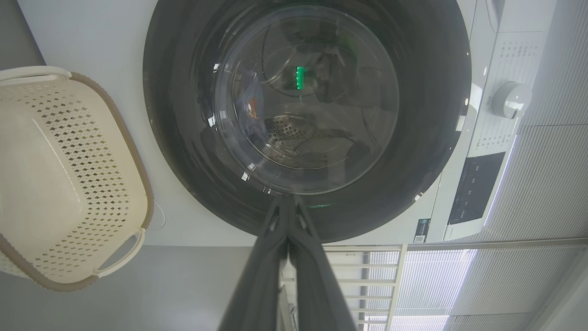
[request] Horizontally, relative to the basket @ (76,198), is the washing machine @ (346,104) left or right in the picture?
A: left B: right
[reply] B: right
[request] Does the white knob have a width smaller than 10 cm?
A: Yes B: No
[reply] A: Yes
[request] To be placed on the washing machine @ (346,104), does the basket @ (76,198) have to go down or up in the frame?
A: up B: down
[reply] A: up
[request] In relation to the white knob, is the washing machine @ (346,104) right or left in the image?
A: left B: right
[reply] A: left
[request] To place the white knob at the basket @ (76,198), would a person move it down or up in the picture?
A: up B: down
[reply] B: down
